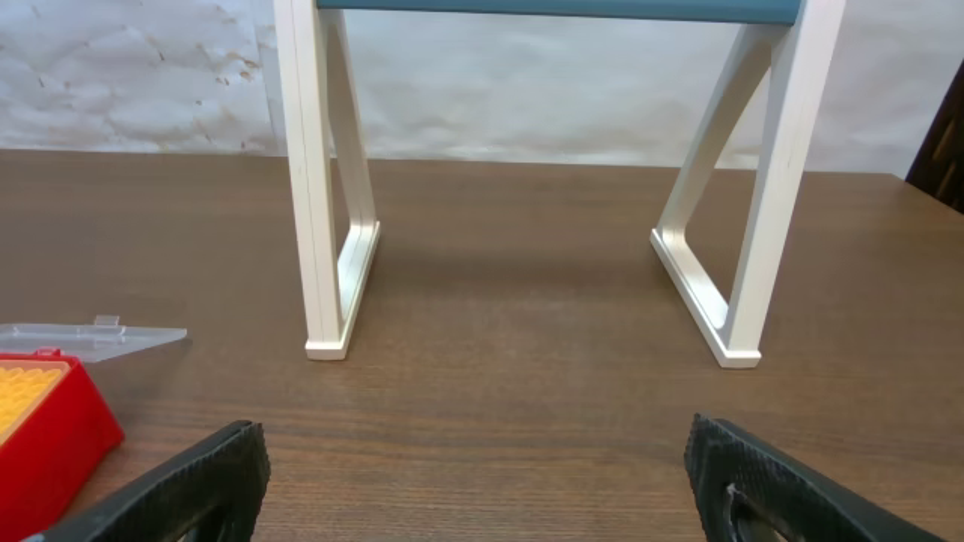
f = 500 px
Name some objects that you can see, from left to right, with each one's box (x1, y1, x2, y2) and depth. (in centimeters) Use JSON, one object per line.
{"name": "red plastic box", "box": [0, 351, 124, 542], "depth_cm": 23.6}
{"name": "white wooden stand", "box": [274, 0, 380, 360], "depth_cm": 27.4}
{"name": "white wooden stand", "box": [651, 0, 845, 369], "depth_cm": 26.5}

